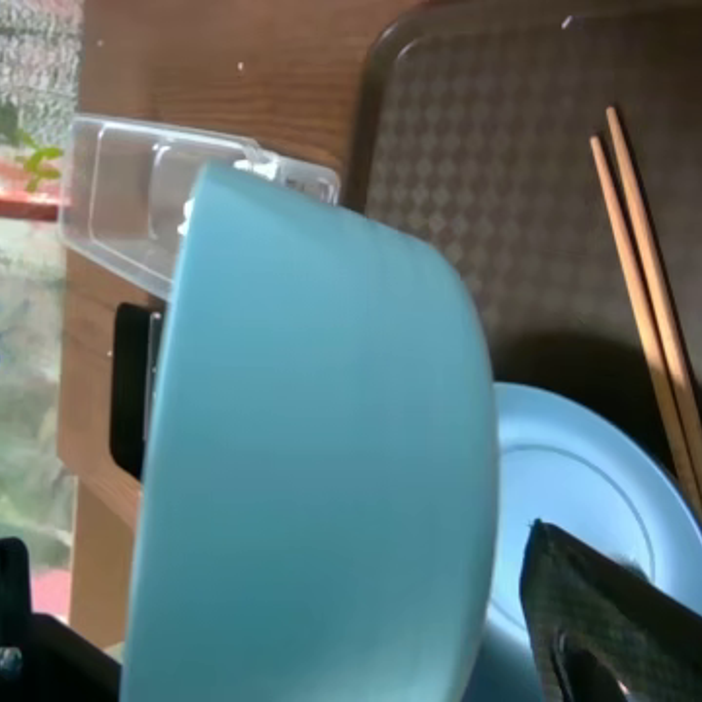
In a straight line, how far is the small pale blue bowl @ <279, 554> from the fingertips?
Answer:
1.9 cm
